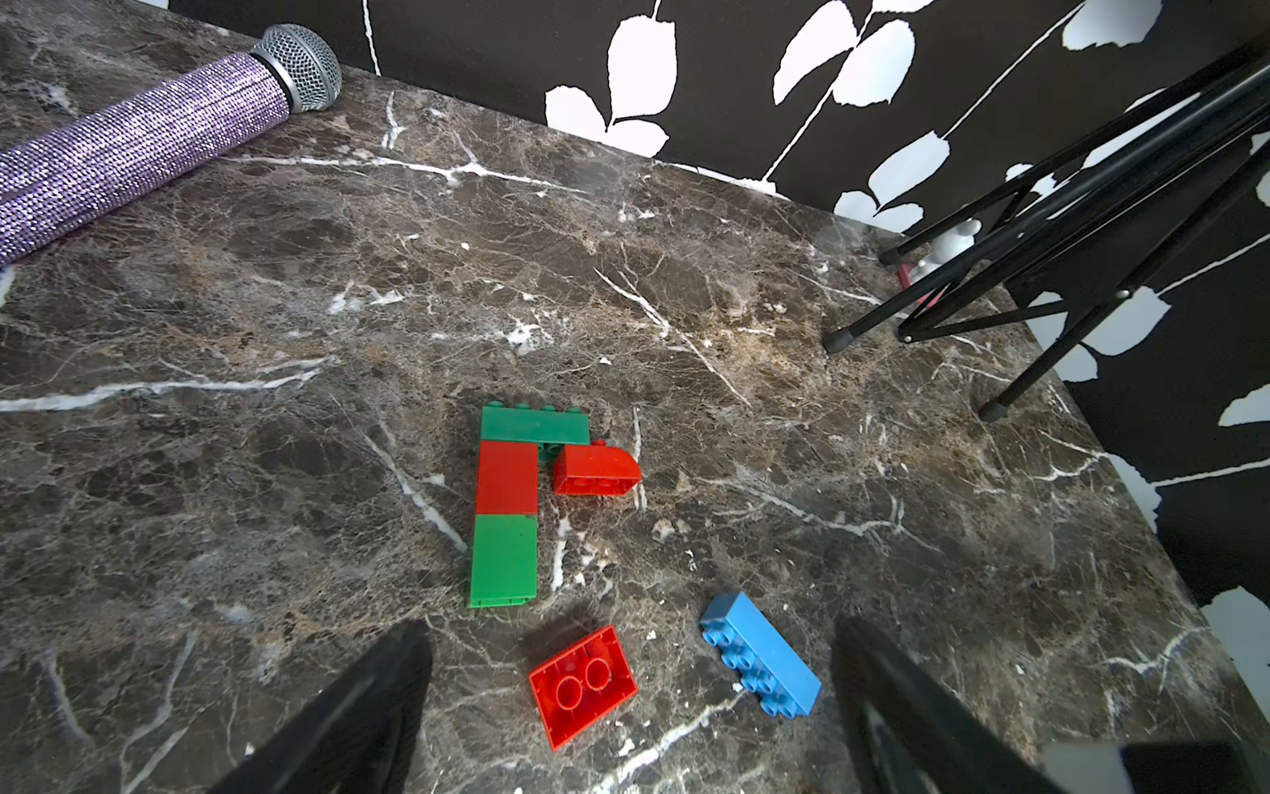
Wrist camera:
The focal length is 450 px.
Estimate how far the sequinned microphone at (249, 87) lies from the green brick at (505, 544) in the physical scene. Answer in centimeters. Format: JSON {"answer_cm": 32.5}
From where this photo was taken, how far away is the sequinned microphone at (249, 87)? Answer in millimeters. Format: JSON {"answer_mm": 291}
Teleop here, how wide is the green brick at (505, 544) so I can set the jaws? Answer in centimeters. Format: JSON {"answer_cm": 3.1}
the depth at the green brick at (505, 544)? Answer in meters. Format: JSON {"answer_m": 0.225}
